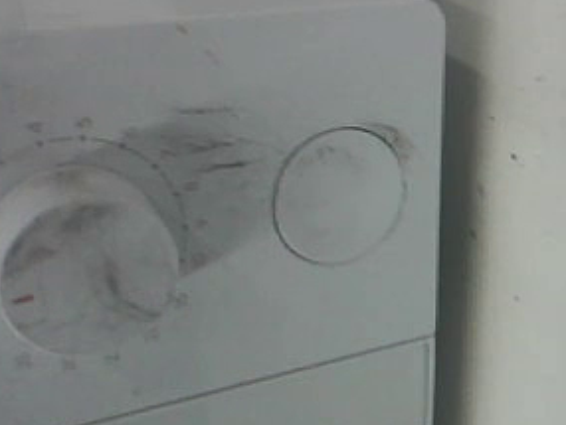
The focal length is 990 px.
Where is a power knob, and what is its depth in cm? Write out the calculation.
Location: (80, 252)
Opposite edges: (37, 174), (121, 342)
Size in pixels = sqrt((121 - 37)**2 + (342 - 174)**2) = 188 px
Actual size ~ 3.9 cm
Depth = focal length * actual size / size in pixels = 990 * 3.9 / 188 = 20.5 cm
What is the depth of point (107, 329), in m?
0.208
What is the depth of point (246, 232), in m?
0.233
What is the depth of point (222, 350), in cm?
24.4
